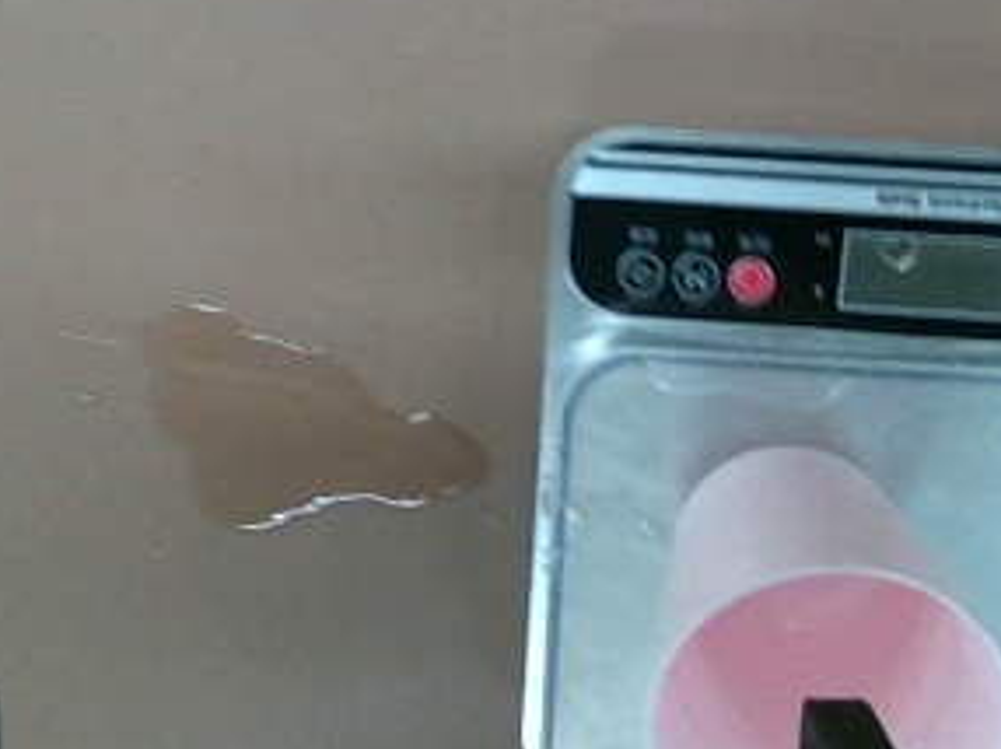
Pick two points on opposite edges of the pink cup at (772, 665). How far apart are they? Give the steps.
Physical size ≈ 7.0 cm
Edges: (655, 695), (970, 616)
Size in the image = sqrt((970 - 655)^2 + (695 - 616)^2) = 325 px
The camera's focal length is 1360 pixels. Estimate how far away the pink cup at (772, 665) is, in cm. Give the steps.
Distance = focal length * physical size / size in the image = 1360 * 7.0 / 325 = 29.3 cm
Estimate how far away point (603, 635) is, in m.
0.372
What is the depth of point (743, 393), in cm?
35.0
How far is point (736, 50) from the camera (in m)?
0.360
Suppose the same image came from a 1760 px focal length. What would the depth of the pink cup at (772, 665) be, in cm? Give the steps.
Distance = focal length * physical size / size in the image = 1760 * 7.0 / 325 = 37.9 cm
